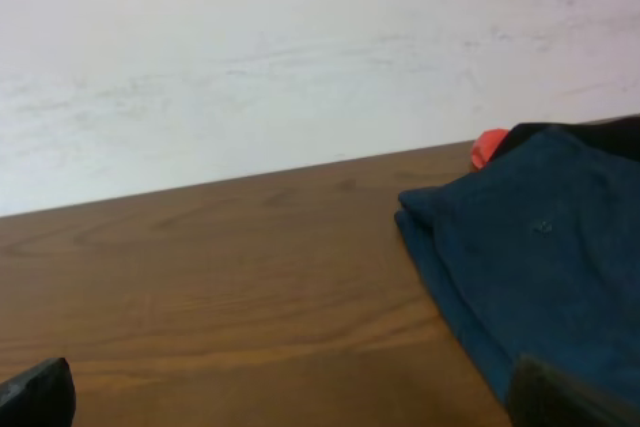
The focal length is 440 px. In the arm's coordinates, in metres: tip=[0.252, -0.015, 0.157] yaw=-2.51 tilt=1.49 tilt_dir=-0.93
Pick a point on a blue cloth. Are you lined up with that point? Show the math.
Blue cloth: at (567, 244)
Going straight down, the gripper lands: below the image
Error right in the image ≈ 0.217 m
Error up in the image ≈ 0.260 m
Image right, in the arm's axes = (cos(yaw), sin(yaw)) = (cos(-2.51), sin(-2.51)) = (-0.807, -0.590)
Image up, in the arm's axes = (-sin(yaw), cos(yaw)) = (0.590, -0.807)
Move = error right × image right + error up × image up = 0.217 × (-0.807, -0.590) + 0.260 × (0.590, -0.807) = (-0.022, -0.338) m
Target = tip + move = (0.252, -0.015) + (-0.022, -0.338) = (0.230, -0.353) m
Distance to move = √((-0.022)² + (-0.338)²) = 0.339 m
Lined up (within 0.02 m)? 0.339 ≥ 0.02, so no
